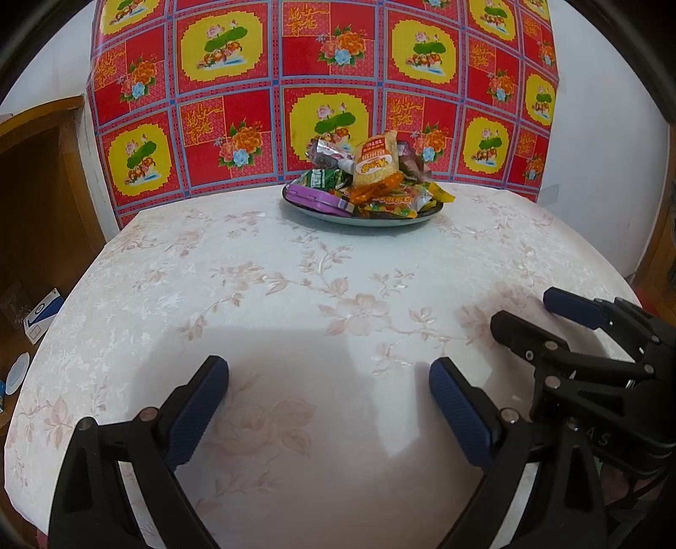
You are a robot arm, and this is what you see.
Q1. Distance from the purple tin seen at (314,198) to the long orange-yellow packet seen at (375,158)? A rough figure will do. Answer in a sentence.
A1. The segment joining the long orange-yellow packet seen at (375,158) and the purple tin seen at (314,198) has a length of 3 inches.

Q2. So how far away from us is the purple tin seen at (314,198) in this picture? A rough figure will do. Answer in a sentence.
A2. The distance between the lens and the purple tin seen at (314,198) is 8 inches.

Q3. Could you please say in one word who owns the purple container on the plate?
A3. Unknown

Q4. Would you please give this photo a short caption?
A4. Plate of packaged items on a table

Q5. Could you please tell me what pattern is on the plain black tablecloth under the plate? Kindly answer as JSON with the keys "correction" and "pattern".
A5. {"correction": "The tablecloth is not plain black; it is whitish with a printed design.", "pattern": "pale pink flowers and leaves"}

